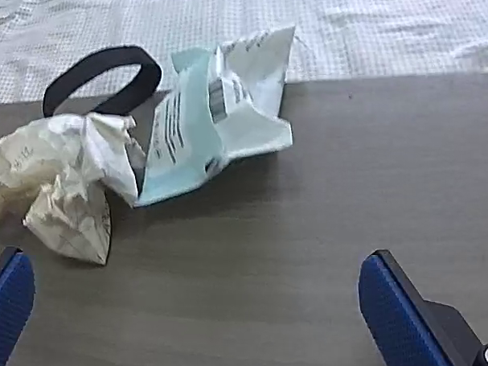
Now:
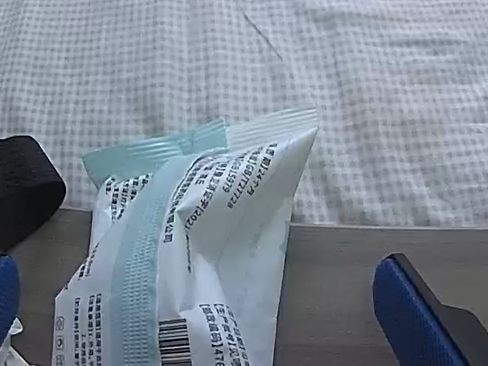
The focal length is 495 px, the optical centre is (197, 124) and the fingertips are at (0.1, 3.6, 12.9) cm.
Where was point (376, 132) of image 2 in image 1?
[374, 85]
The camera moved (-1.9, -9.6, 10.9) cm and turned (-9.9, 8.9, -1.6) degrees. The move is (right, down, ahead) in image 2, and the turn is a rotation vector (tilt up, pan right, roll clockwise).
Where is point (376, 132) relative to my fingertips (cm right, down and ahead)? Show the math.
Match in image 1: (374, 85)
Lens distortion: small
Corrected for the turn = (374, 85) rotated by (9.9, -8.9, 1.6) degrees = (297, 4)
Parallax in y = 4 - 132 = -128 px
Pixels from centre = 4 - 124 = -120 px
Depth = (focal length * move down - pixels from centre * move ahead) / parallax = (495 * (-9.6) - (-120) * 10.9) / (-128) = (-4752 - (-1308)) / (-128) = -3444 / (-128) = 26.9 cm
Right of the camera ≈ 10.2 cm
Down from the camera ≈ 0.5 cm
From the fingertips = (right, down, depth) - fingertips = (10.2, 0.5, 26.9) - (0.1, 3.6, 12.9) = (10.1, -3.1, 14.0) cm
Between the fingers? no
